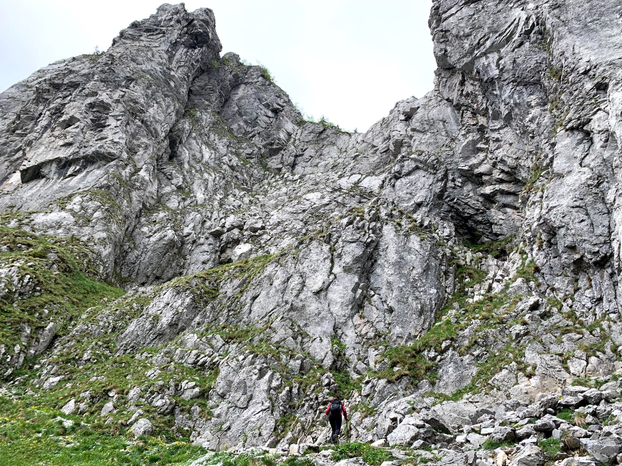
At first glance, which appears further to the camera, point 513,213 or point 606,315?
point 513,213

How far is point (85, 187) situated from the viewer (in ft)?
147

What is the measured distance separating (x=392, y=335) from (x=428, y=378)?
4343mm

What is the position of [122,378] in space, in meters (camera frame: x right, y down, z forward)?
(-12.57, 9.74, 24.25)

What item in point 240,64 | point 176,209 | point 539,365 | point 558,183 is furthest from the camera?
point 240,64

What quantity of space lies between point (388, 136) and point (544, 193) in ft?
97.6

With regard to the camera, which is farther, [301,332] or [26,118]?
[26,118]

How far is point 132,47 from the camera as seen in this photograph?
62.2 meters

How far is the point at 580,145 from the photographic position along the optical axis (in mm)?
24719

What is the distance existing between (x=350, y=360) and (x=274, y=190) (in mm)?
37456

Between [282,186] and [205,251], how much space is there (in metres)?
17.7

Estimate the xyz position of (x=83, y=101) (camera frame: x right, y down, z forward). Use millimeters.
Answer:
(-33413, -19260, 53281)

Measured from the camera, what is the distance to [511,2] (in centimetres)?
4097

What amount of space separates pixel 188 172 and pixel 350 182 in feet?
85.4

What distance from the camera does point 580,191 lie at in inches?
891

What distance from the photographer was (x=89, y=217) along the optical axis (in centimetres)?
4112

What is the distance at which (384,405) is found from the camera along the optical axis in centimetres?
1941

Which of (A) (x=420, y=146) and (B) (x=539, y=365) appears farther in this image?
(A) (x=420, y=146)

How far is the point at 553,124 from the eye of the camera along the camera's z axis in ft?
94.5

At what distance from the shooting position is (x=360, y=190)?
1875 inches

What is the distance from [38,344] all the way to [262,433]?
1955cm

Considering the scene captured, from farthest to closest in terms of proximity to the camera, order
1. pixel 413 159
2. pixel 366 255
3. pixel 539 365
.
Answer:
pixel 413 159 → pixel 366 255 → pixel 539 365

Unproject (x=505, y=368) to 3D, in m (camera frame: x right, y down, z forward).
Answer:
(10.12, 7.06, 18.88)
